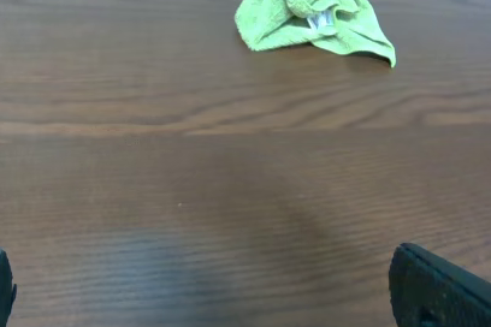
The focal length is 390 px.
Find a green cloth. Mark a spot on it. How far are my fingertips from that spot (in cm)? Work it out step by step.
Where the fingertips would meet: pixel (191, 277), depth: about 9.5 cm
Green cloth: pixel (301, 9), depth: about 39.3 cm
Ahead = object depth - fingertip depth = 39.3 - 9.5 = 29.8 cm
Right of the fingertips: about 11.0 cm
Down from the fingertips: about -16.1 cm
Distance = sqrt(ahead^2 + right^2 + down^2) = sqrt(29.8^2 + 11.0^2 + (-16.1)^2) = 35.6 cm
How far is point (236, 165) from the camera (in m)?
0.307
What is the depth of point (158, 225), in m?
0.264
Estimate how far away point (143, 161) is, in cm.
30.4
